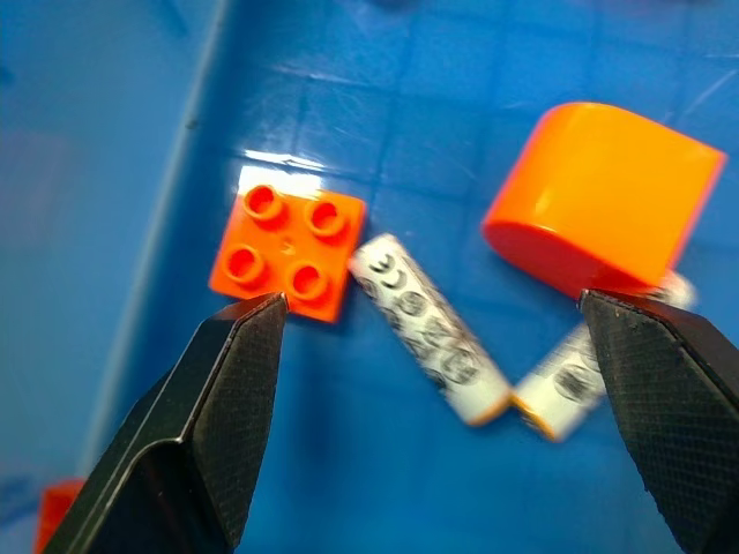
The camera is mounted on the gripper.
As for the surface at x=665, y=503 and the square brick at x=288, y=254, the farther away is the square brick at x=288, y=254.
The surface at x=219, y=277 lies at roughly 11.1 cm from the camera.
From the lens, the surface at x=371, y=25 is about 13.5 cm away.
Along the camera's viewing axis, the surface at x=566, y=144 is 9.5 cm out.
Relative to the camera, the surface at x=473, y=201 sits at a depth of 12.4 cm.
